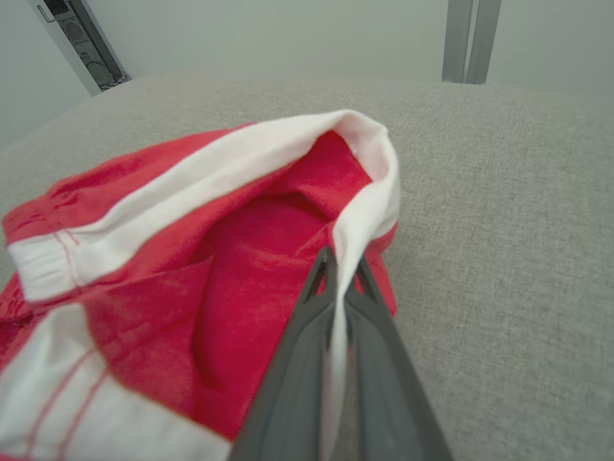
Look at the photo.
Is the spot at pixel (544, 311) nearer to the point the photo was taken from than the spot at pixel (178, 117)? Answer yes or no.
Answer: yes
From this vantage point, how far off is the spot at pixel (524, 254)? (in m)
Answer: Estimated at 0.139m.
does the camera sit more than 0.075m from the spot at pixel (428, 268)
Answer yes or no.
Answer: yes
